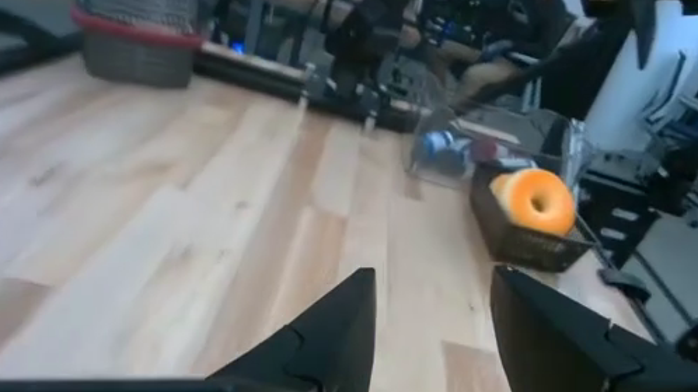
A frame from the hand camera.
Q1. Which side of the photo is the orange donut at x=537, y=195 on, right or left?
A1. right

Q2. After the wrist spins the camera 180 degrees about its viewing axis, where does the small black basket at x=522, y=247 appear, right or left?
A2. left

